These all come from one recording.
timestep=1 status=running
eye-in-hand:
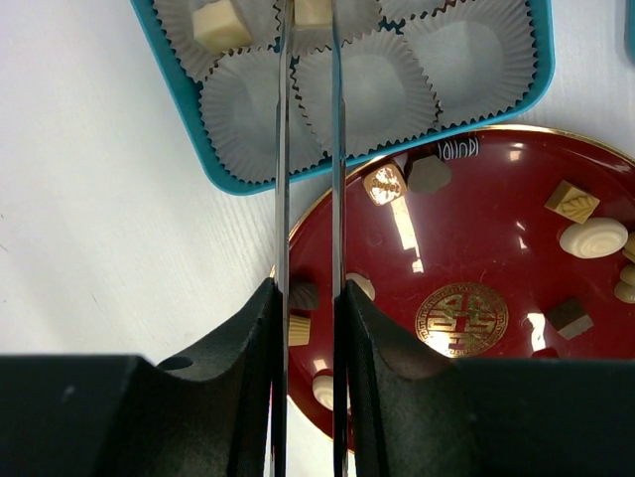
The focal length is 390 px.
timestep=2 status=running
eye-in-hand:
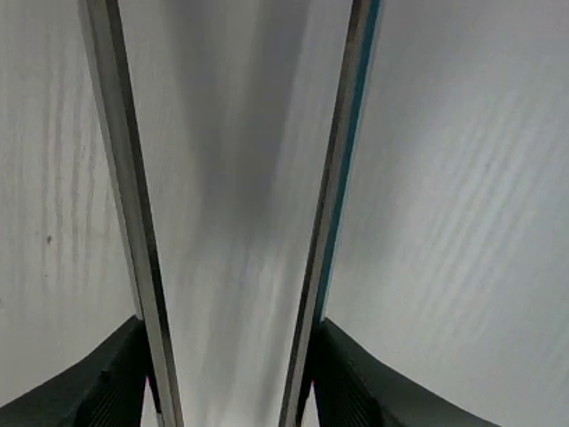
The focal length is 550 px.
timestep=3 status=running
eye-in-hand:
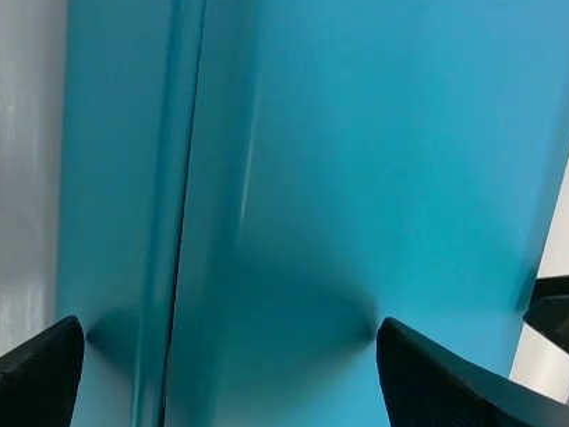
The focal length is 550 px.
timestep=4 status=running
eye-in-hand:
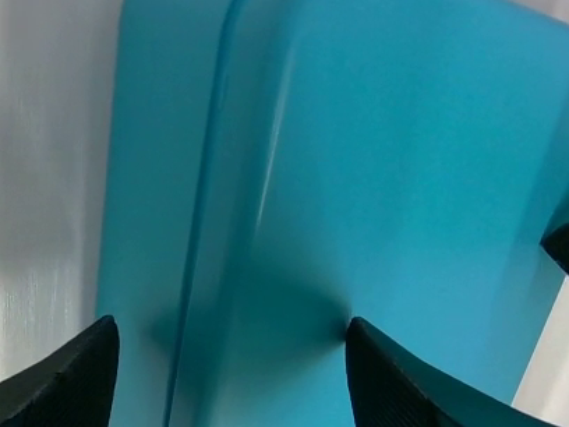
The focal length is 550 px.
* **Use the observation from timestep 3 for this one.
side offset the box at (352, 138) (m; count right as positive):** 0.03
